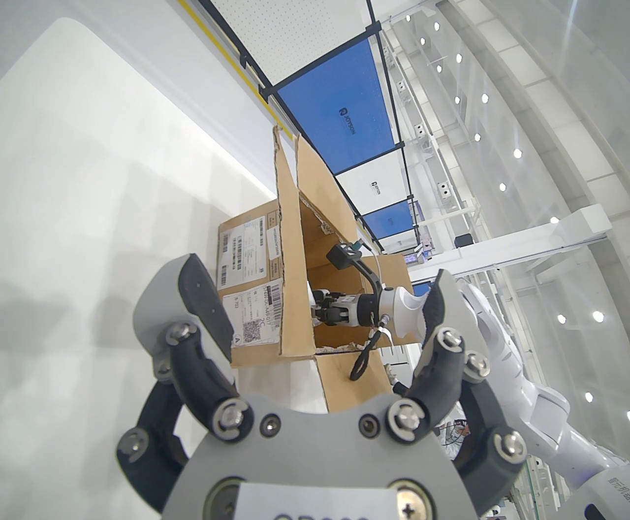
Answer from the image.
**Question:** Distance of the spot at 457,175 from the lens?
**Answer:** 6193 millimetres.

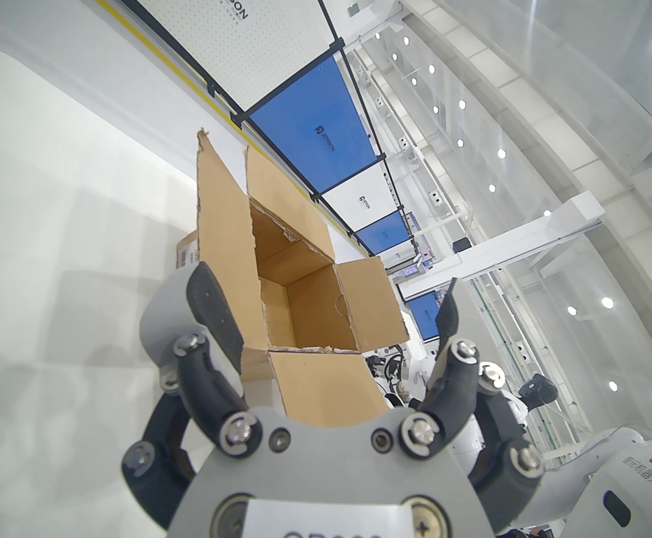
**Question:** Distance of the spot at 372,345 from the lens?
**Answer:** 535 millimetres.

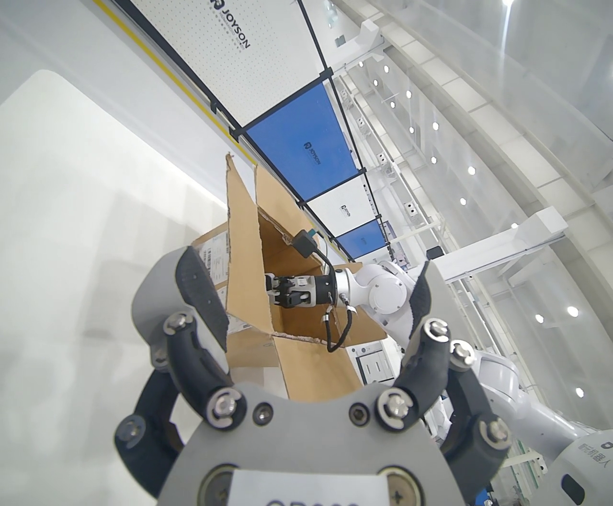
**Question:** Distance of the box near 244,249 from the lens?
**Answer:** 297 millimetres.

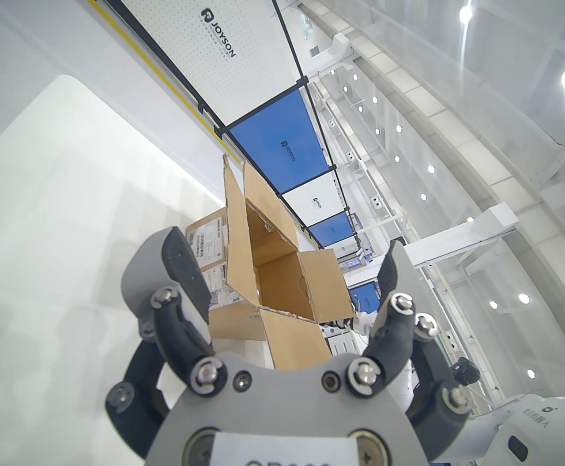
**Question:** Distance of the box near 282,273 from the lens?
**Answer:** 666 millimetres.

